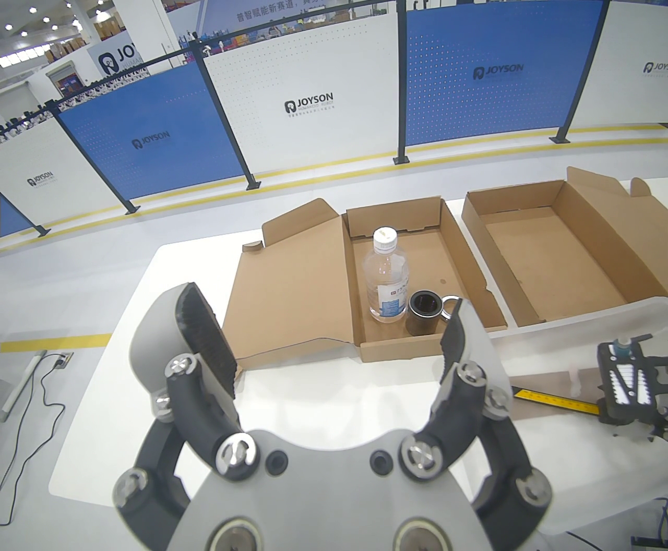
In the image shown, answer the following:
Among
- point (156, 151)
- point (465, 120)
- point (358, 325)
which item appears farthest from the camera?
point (156, 151)

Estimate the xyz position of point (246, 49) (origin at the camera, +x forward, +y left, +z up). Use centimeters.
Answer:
(174.2, 61.9, 175.8)

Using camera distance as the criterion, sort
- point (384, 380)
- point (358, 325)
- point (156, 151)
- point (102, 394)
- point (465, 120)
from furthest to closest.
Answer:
point (156, 151), point (465, 120), point (102, 394), point (358, 325), point (384, 380)

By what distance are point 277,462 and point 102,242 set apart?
334.7 cm

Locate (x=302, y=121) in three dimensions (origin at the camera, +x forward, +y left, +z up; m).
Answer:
(2.135, 0.237, 1.449)

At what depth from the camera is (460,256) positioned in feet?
1.52

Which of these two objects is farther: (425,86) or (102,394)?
(425,86)

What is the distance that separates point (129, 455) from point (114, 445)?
0.04 metres

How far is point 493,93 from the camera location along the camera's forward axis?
192.2cm

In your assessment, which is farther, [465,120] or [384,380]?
[465,120]

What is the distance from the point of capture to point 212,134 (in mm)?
2212

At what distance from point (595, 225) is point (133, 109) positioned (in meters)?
3.06

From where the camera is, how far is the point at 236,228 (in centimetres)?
212.9

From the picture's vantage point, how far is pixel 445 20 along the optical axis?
62.22 inches

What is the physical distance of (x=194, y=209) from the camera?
2.48 meters

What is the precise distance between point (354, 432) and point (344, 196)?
2.02 meters

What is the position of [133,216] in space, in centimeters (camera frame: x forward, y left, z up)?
(266.5, 216.6, 78.7)

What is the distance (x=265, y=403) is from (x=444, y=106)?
2.59 m

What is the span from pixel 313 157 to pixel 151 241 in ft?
5.63

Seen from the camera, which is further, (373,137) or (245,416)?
(373,137)

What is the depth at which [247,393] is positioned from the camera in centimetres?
41.4

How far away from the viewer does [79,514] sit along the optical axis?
1.180ft

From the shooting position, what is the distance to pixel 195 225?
2.30 m
